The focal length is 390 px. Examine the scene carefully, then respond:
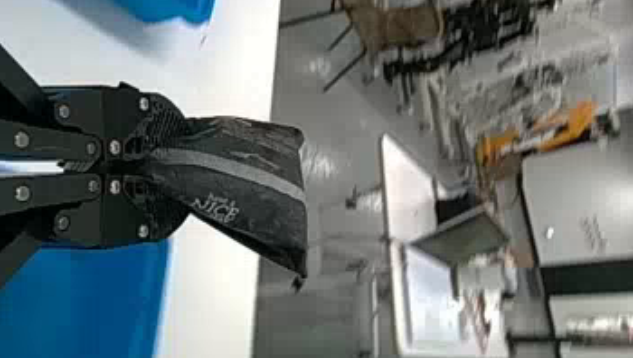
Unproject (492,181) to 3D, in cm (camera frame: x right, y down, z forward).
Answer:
(191.7, 2.7, 427.0)

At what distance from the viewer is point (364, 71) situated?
3.060 metres

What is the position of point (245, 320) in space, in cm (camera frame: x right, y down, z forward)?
(-8.5, 16.9, 47.3)

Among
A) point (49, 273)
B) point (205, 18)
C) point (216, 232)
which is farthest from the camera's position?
point (216, 232)

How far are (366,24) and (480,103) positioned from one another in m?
3.595

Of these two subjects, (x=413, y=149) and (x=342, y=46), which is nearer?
(x=342, y=46)

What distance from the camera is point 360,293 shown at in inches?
88.16

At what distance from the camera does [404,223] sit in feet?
3.689

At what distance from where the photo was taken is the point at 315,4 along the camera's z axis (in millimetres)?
2581

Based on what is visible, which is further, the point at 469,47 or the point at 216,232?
the point at 469,47

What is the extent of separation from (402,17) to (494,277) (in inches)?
58.96

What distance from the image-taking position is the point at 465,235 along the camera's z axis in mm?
1098

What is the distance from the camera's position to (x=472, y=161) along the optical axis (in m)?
5.280

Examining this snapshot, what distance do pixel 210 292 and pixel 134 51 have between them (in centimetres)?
27.8

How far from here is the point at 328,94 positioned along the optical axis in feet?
8.148

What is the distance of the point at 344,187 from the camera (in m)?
2.382

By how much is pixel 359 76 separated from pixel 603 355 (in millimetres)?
8547
